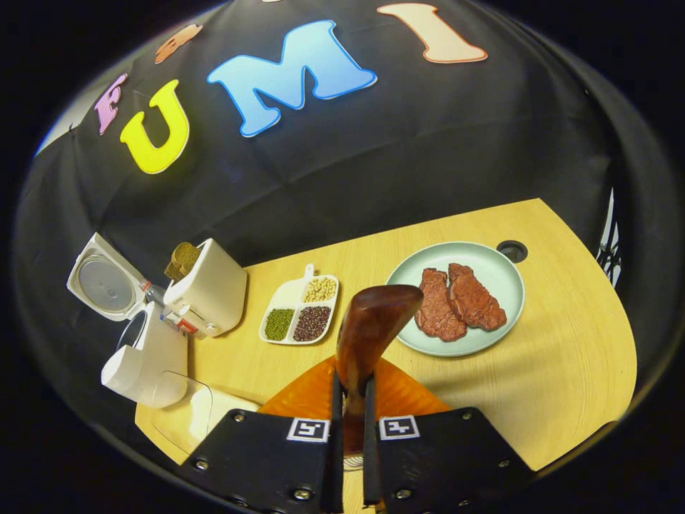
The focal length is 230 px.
> Would you say the surface at (256, 230) or the tray at (300, 308) is farther from the camera?
The surface at (256, 230)
> Would you say the surface at (171, 223) or the spoon at (367, 328) is farther from the camera?
The surface at (171, 223)
> Would you say the surface at (270, 384) or the surface at (451, 145) is farther from the camera?
The surface at (451, 145)
> Would you say the surface at (396, 155) or the surface at (335, 237) is farther from the camera?
The surface at (335, 237)
